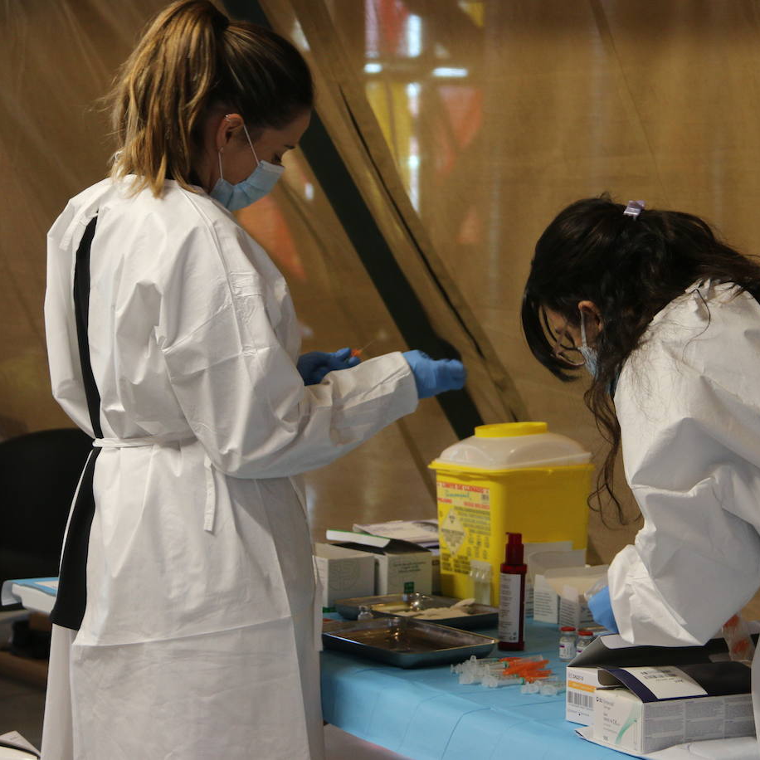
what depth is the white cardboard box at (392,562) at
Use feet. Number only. 10.3
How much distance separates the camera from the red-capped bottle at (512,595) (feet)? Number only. 9.2
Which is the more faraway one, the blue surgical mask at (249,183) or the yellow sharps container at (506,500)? yellow sharps container
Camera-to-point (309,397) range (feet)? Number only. 8.3
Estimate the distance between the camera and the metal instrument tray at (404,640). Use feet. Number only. 9.3
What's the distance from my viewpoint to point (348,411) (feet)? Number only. 8.4
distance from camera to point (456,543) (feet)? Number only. 10.4
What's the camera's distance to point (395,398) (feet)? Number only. 8.6
